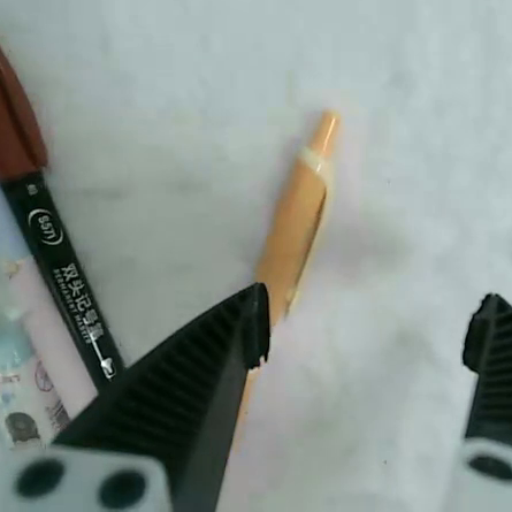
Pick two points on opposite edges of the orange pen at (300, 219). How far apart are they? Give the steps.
Real size ≈ 1.5 cm
Edge pixels: (275, 211), (321, 226)
Size in the image = √((321 − 275)² + (226 − 211)²) = 48 px
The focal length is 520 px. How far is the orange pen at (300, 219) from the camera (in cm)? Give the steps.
Distance = focal length × real size / size in the image = 520 × 1.5 / 48 = 16.2 cm
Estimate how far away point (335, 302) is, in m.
0.165
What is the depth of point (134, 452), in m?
0.083
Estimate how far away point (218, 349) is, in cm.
11.1
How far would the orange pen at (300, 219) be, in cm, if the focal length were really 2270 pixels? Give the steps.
Distance = focal length × real size / size in the image = 2270 × 1.5 / 48 = 70.9 cm
